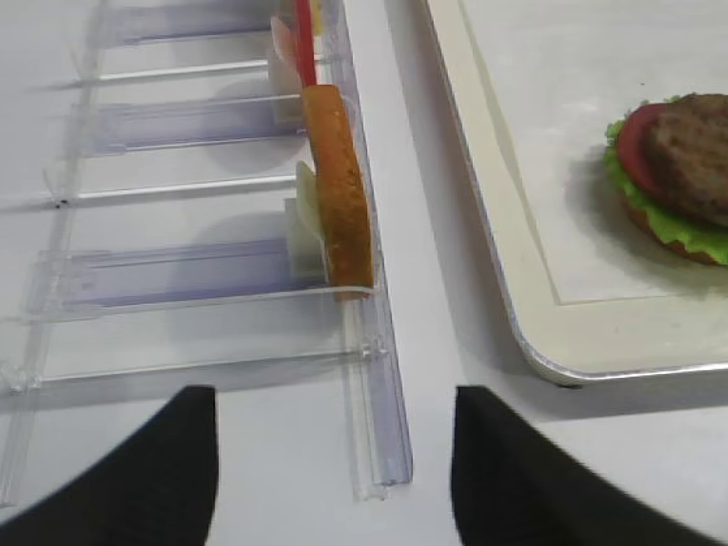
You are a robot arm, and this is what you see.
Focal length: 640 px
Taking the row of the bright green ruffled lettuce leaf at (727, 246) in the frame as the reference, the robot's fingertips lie below it.
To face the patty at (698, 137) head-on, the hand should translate 200 millimeters to the right and 16 millimeters up.
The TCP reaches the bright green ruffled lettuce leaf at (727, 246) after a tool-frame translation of 210 millimeters to the right, 36 millimeters down and 220 millimeters forward.
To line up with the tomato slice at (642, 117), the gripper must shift right.
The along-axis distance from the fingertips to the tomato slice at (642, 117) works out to 277 millimeters.
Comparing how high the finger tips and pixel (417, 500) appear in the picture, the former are higher.
